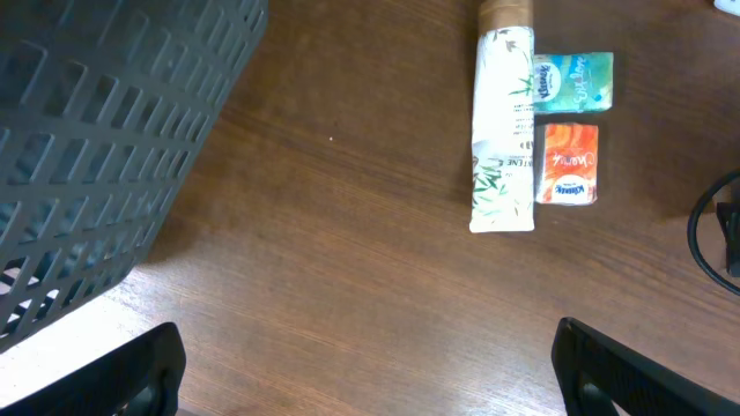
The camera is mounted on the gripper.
Prompt: Determine the axial distance between the fingertips and the dark grey lattice basket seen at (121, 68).
Options: 5.5 inches | 2.9 inches
Response: 5.5 inches

Prompt: Compute the distance along the gripper's forward axis from the finger tips to the tube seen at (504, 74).
Options: 43.3 inches | 10.9 inches | 21.7 inches
Response: 10.9 inches

Prompt: left shift needed to align gripper with the dark grey lattice basket?
Options: No | Yes
Response: Yes

Prompt: For this frame, decide whether the end effector is aligned with the tube to within 2 inches.
Options: Yes | No
Response: No

